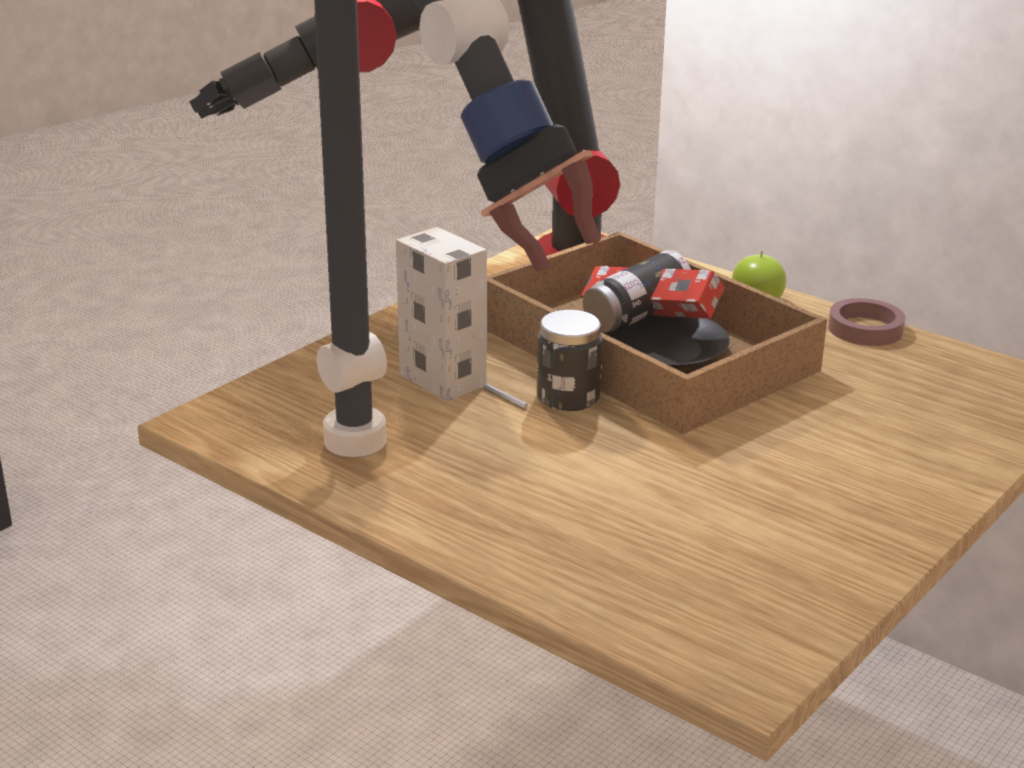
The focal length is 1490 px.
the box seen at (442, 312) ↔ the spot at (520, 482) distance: 0.25m.
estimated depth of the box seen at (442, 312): 1.80m.
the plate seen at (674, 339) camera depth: 2.00m.
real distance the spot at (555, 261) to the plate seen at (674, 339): 0.21m.
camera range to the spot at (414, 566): 1.55m.
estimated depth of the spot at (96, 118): 5.16m.
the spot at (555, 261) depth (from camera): 2.08m.
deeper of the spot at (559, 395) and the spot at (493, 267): The spot at (493, 267).
